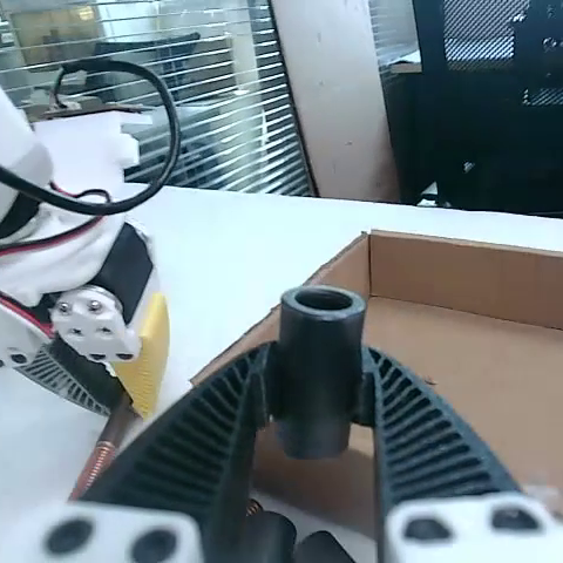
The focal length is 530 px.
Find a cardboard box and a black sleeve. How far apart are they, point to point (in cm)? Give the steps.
Cardboard box: pixel (509, 353), depth ≈ 26.5 cm
Black sleeve: pixel (321, 370), depth ≈ 11.0 cm
Offset across the image ≈ 9.2 cm
Depth offset = 26.5 − 11.0 = 15.5 cm
Distance = √(offset across the image² + depth offset²) = √(9.2² + 15.5²) = 18.0 cm
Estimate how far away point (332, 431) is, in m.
0.116
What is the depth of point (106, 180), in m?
0.188
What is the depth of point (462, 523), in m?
0.073
